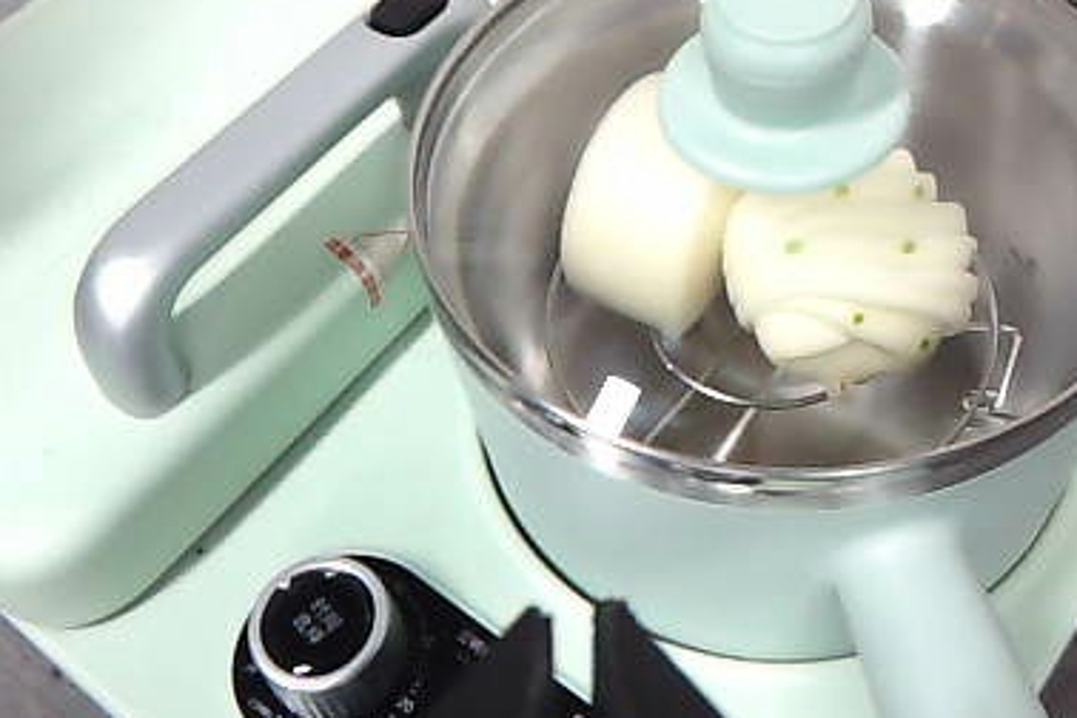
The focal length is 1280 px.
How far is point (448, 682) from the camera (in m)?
0.302
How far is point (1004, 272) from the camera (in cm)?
28.8
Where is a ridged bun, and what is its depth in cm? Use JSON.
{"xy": [856, 277], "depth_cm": 27.1}
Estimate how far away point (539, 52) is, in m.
0.301
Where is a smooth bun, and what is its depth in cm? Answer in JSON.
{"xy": [645, 212], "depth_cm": 29.2}
